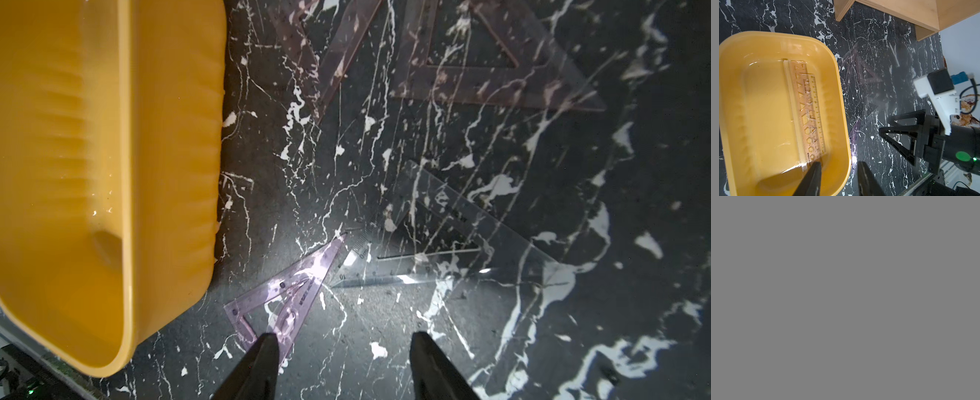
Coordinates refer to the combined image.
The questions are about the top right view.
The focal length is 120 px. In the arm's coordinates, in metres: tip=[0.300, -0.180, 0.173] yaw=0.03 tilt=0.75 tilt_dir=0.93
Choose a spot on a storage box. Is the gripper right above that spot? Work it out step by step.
Storage box: at (731, 115)
Where the gripper would land: (799, 135)
Offset right in the image ≈ -0.094 m
Offset up in the image ≈ 0.037 m
Image right, in the arm's axes = (cos(yaw), sin(yaw)) = (cos(0.03), sin(0.03)) = (1.000, 0.030)
Image up, in the arm's axes = (-sin(yaw), cos(yaw)) = (-0.030, 1.000)
Move = offset right × image right + offset up × image up = -0.094 × (1.000, 0.030) + 0.037 × (-0.030, 1.000) = (-0.095, 0.034) m
Target = tip + move = (0.300, -0.180) + (-0.095, 0.034) = (0.205, -0.146) m
Distance to move = √((-0.095)² + 0.034²) = 0.101 m
Lined up (within 0.02 m)? 0.101 ≥ 0.02, so no
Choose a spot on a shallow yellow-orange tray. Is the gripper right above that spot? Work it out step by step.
Shallow yellow-orange tray: at (727, 98)
Where the gripper would land: (799, 135)
Offset right in the image ≈ -0.098 m
Offset up in the image ≈ 0.058 m
Image right, in the arm's axes = (cos(yaw), sin(yaw)) = (cos(0.03), sin(0.03)) = (1.000, 0.030)
Image up, in the arm's axes = (-sin(yaw), cos(yaw)) = (-0.030, 1.000)
Move = offset right × image right + offset up × image up = -0.098 × (1.000, 0.030) + 0.058 × (-0.030, 1.000) = (-0.100, 0.055) m
Target = tip + move = (0.300, -0.180) + (-0.100, 0.055) = (0.200, -0.125) m
Distance to move = √((-0.100)² + 0.055²) = 0.114 m
Lined up (within 0.02 m)? 0.114 ≥ 0.02, so no
